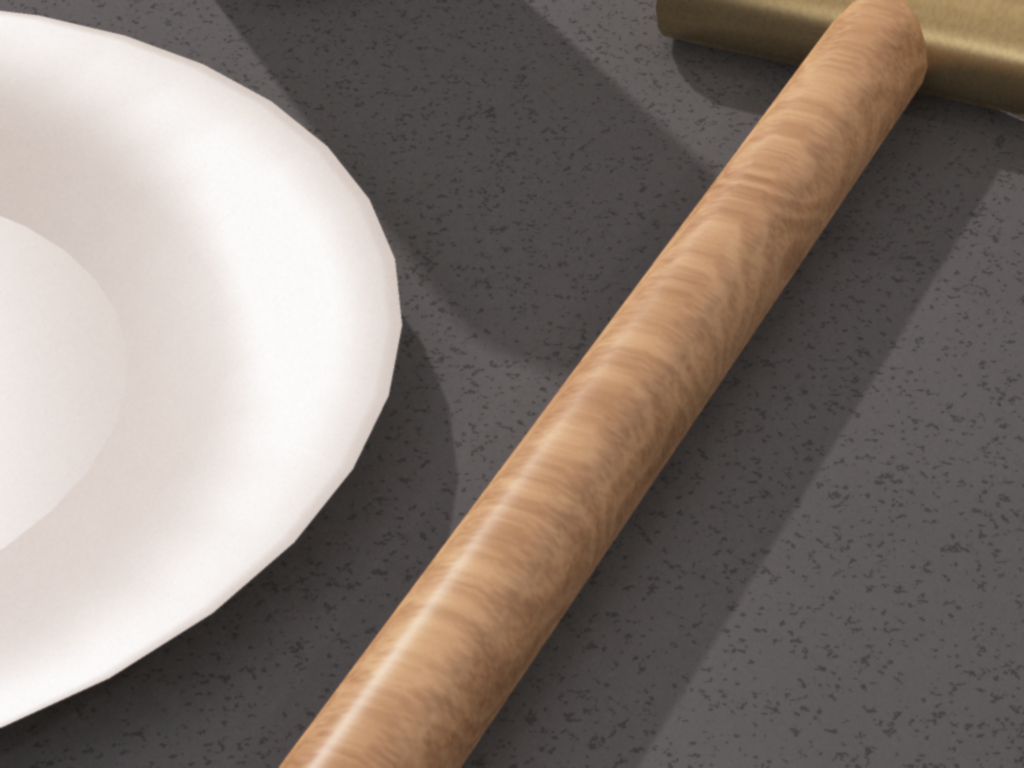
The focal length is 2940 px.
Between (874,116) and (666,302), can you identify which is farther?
(874,116)

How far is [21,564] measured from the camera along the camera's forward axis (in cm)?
54.8

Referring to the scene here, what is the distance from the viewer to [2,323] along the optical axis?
24.20 inches

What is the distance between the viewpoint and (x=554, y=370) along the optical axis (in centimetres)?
60.6

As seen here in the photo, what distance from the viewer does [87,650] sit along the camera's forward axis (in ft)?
1.69

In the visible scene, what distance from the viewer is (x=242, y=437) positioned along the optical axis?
569 millimetres

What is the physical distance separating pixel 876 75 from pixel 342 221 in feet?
0.41

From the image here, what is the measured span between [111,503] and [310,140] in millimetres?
116

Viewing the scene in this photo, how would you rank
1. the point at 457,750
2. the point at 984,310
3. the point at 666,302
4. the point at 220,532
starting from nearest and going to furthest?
1. the point at 457,750
2. the point at 220,532
3. the point at 666,302
4. the point at 984,310

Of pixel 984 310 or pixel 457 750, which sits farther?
pixel 984 310

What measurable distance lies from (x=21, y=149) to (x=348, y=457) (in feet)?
0.49

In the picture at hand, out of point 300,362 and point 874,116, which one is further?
point 874,116

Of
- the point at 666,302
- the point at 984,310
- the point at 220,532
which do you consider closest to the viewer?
the point at 220,532

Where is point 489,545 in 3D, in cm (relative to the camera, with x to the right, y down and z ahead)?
(-0.4, 2.9, 52.2)

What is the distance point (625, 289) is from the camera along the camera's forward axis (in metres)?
0.63

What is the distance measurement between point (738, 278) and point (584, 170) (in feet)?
0.28

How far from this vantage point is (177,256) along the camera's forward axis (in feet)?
2.05

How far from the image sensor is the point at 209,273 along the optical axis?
0.62 metres

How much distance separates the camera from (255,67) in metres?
0.70

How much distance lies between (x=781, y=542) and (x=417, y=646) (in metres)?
0.09

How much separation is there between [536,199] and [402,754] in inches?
7.98

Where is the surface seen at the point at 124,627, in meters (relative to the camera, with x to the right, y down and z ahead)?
(-0.068, 0.043, 0.518)

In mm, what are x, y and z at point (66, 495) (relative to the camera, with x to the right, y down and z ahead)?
(-86, 22, 569)
